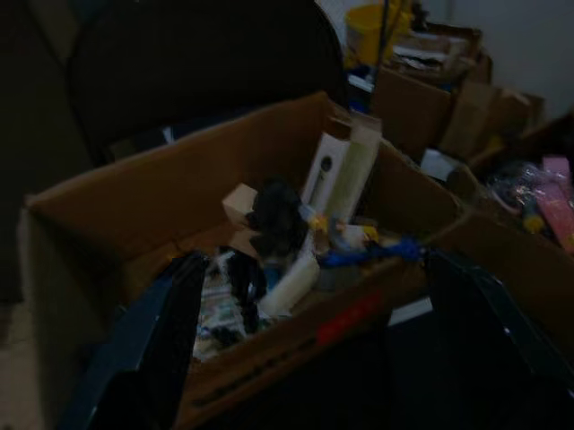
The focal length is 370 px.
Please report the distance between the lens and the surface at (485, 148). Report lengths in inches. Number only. 41.8
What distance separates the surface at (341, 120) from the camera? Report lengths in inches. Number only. 21.9
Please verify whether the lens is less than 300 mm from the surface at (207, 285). no
